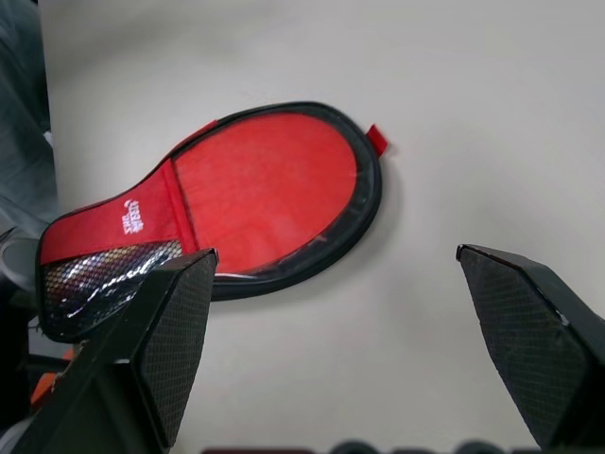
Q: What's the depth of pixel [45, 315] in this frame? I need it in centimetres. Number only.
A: 26.8
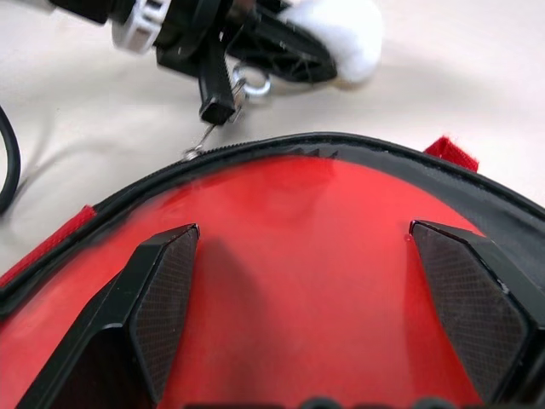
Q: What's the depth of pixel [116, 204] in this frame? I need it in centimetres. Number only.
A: 11.6
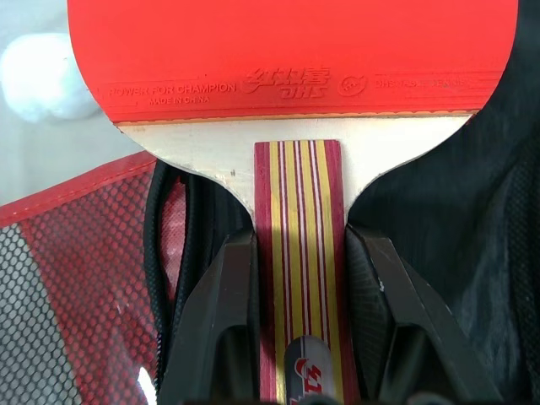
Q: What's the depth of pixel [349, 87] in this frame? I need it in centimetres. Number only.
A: 10.0
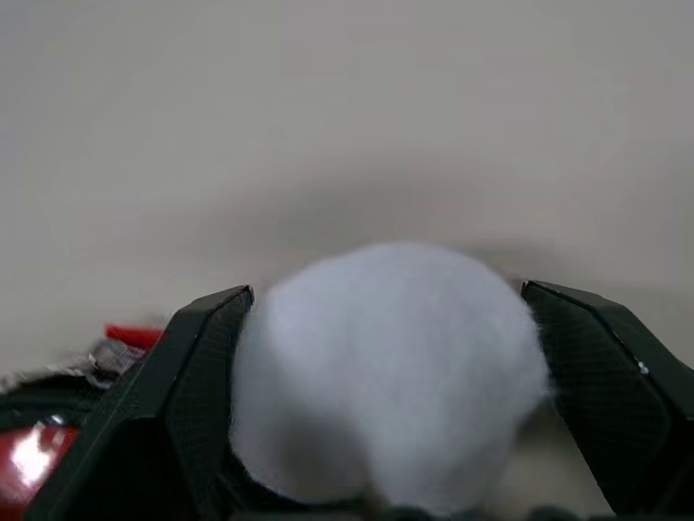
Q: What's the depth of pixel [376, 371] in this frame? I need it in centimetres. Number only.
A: 7.3
